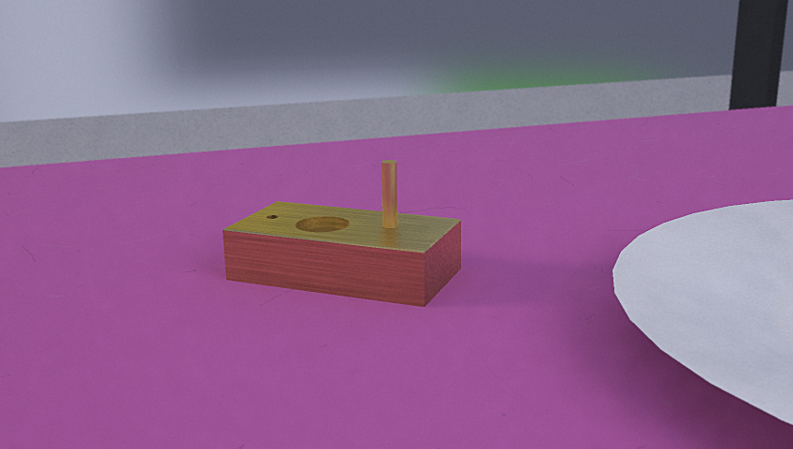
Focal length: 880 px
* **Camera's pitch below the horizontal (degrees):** 17
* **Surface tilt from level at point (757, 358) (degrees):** 11
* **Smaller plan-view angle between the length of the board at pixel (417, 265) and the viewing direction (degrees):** 68
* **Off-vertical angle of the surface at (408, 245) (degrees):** 88
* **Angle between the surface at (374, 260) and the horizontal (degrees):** 90
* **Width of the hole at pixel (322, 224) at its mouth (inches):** 0.7
